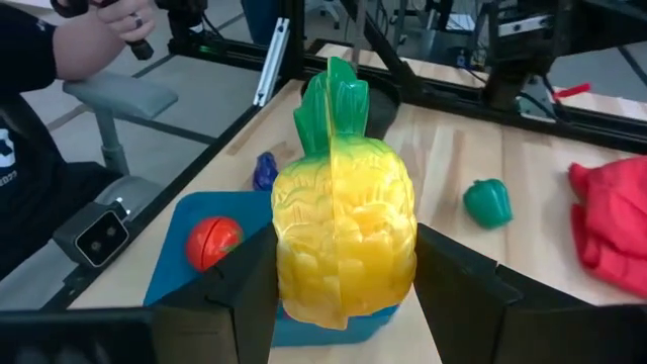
Query: Please determine how far apart the spot @ (332, 96) and the person @ (30, 147) are. In centimetres, please. Return JSON.
Result: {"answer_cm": 66.9}
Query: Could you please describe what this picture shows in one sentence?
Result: A gripper holds a yellow and green toy pineapple above a wooden table with a blue tray-like object, a red round toy, a green toy pepper and a red cloth, while a person sits at the left edge.
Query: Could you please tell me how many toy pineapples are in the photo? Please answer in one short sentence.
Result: There is one toy pineapple.
Query: Can you see whether the red tomato @ (211, 243) or the spot @ (332, 96) is farther from the camera? Return JSON.
Result: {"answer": "red tomato"}
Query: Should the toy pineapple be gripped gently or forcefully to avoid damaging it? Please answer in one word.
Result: Gently
